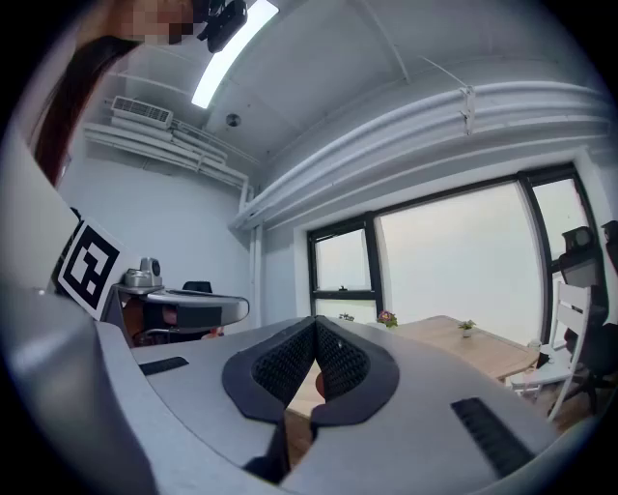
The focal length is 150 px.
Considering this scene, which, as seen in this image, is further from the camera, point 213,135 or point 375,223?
point 213,135

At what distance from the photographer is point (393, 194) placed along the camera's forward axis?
3.906 ft

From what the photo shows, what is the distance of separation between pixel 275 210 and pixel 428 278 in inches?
72.76

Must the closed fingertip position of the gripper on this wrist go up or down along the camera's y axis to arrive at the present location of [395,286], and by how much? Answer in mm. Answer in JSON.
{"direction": "down", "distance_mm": 358}

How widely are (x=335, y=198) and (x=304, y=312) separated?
1440mm

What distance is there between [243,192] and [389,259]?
7.488 feet

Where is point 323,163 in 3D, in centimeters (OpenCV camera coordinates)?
(7.3, -67.9, 111.3)

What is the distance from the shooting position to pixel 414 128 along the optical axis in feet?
2.367

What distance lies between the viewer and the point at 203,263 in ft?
6.153

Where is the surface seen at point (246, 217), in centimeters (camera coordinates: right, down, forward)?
(-99.5, -42.2, 199.1)

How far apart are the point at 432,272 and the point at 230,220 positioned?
2918mm

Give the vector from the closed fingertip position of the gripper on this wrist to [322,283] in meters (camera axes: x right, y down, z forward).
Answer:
(0.102, 0.459, 1.832)

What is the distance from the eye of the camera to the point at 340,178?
4.144 feet

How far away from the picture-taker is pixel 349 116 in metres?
1.474

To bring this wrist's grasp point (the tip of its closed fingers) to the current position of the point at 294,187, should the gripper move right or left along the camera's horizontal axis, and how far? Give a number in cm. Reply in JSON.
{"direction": "left", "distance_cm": 20.4}

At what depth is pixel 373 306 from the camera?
1423 millimetres

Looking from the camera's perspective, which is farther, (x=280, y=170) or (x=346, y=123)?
(x=280, y=170)

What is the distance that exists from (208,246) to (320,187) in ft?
6.255

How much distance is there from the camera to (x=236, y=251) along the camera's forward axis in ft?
7.680

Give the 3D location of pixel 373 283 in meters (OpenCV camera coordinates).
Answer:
(0.596, 0.387, 1.416)

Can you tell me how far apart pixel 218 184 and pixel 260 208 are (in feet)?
3.916

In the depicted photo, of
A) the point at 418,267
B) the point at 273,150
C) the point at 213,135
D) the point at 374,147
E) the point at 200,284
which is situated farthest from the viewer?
the point at 273,150

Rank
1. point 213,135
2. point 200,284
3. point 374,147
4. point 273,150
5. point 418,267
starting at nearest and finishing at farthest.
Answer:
point 374,147 < point 418,267 < point 200,284 < point 213,135 < point 273,150

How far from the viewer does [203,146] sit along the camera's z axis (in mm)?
1633

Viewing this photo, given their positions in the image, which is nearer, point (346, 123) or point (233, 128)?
point (346, 123)

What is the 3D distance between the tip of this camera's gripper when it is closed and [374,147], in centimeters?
124.1

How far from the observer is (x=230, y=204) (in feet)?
7.774
